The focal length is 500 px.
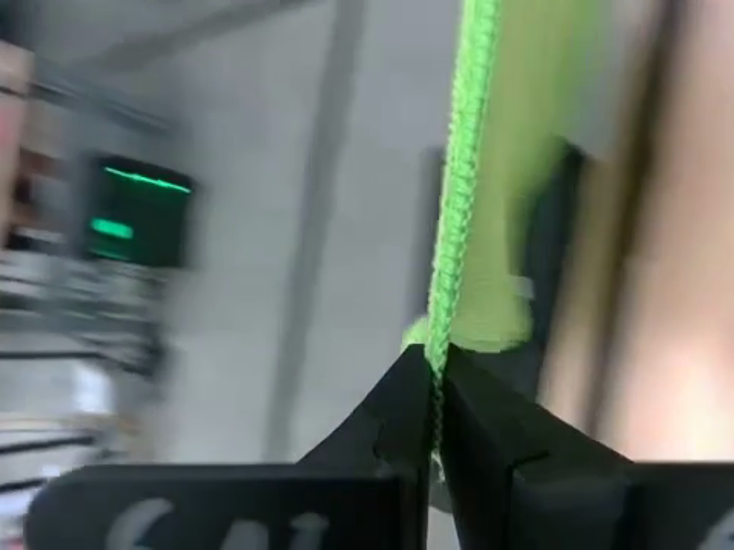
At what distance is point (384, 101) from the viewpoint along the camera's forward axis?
68.61 inches

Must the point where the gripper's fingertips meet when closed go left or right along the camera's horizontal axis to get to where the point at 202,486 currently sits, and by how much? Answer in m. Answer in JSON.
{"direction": "left", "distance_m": 0.025}

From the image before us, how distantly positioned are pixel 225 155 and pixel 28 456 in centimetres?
201.5

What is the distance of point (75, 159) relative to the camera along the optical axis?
238.6cm

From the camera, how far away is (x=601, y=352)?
1.257 ft

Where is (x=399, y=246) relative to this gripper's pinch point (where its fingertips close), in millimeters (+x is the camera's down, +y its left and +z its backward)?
(-113, -97, -1533)

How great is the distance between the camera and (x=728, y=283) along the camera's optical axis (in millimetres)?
339

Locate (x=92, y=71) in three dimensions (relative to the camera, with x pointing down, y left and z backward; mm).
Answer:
(-1560, 2095, -3831)

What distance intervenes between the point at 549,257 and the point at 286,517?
448 mm

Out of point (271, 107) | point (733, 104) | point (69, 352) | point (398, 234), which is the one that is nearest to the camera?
point (733, 104)

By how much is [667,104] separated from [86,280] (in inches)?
109.68

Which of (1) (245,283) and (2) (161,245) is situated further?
(2) (161,245)

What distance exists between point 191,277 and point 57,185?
2.669ft

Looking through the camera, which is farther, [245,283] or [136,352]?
[136,352]

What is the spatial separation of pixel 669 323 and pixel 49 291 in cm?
281.7

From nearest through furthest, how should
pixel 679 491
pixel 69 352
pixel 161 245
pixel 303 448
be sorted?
1. pixel 679 491
2. pixel 303 448
3. pixel 161 245
4. pixel 69 352

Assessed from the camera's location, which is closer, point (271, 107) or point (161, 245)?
point (271, 107)

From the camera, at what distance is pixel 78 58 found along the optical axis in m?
4.074

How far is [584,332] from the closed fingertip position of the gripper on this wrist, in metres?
0.331

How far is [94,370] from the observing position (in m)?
2.881

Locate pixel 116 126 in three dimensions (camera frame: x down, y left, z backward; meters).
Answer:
(-0.857, 1.435, -2.881)

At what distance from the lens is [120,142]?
2.894 m

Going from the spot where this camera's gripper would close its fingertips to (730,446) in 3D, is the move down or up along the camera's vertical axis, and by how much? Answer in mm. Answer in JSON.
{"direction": "down", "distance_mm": 98}

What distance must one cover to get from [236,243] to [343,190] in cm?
71.8

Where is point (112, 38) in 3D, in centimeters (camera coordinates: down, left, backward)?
(-169.4, 182.3, -359.2)

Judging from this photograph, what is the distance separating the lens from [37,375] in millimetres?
2775

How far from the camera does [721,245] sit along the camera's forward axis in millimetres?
344
